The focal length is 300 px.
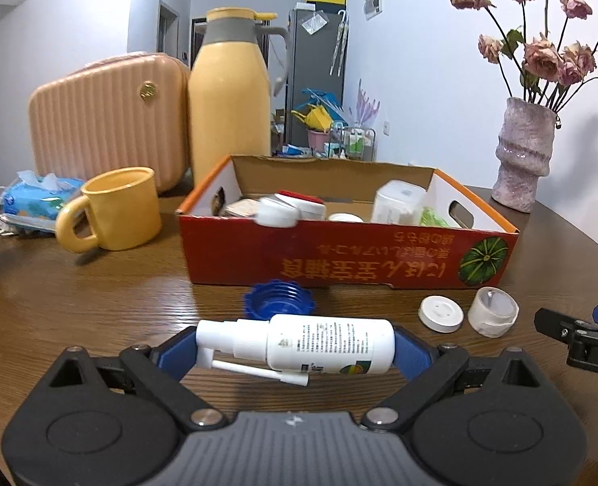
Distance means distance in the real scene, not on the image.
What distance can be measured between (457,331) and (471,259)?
0.075 meters

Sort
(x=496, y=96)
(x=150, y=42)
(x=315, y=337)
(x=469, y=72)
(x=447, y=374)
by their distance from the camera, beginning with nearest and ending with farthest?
(x=447, y=374) < (x=315, y=337) < (x=496, y=96) < (x=469, y=72) < (x=150, y=42)

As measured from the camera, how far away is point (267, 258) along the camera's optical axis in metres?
0.254

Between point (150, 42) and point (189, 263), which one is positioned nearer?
point (189, 263)

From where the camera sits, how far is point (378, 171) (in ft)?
1.465

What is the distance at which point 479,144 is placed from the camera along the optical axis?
93.9 cm

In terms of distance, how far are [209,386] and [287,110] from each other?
118.04 inches

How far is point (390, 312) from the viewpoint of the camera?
248mm

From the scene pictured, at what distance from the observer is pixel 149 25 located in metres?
2.194

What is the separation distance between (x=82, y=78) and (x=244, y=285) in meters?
0.429

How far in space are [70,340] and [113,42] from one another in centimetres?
283.4

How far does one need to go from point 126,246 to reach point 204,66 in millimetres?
290

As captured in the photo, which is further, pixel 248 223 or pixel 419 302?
pixel 419 302

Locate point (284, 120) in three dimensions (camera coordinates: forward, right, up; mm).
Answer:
(3041, -156, 1316)

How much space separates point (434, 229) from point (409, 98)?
1524mm

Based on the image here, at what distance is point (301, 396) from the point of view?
17.4 centimetres

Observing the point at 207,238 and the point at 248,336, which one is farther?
the point at 207,238

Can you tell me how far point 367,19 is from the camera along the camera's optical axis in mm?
1842

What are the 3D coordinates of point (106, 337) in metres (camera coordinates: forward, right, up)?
(0.200, -0.157, -0.075)

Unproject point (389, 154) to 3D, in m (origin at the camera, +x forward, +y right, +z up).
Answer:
(1.757, 0.563, 0.552)

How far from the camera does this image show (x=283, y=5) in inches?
136.18

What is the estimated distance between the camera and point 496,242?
248mm

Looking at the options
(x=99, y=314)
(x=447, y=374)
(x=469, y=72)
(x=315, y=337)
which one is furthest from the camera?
(x=469, y=72)
